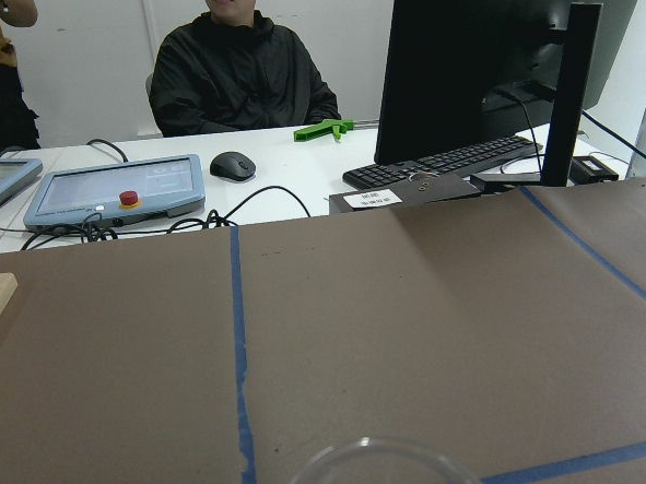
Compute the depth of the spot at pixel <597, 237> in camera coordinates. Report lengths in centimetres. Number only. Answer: 59.9
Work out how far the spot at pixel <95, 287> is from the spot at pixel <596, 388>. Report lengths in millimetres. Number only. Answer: 488
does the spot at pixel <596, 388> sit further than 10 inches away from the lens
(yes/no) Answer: Yes.
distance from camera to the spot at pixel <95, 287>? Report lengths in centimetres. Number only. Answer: 54.2
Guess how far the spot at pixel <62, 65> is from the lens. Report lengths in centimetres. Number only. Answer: 222.6
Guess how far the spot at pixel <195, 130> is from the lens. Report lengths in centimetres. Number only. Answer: 134.7
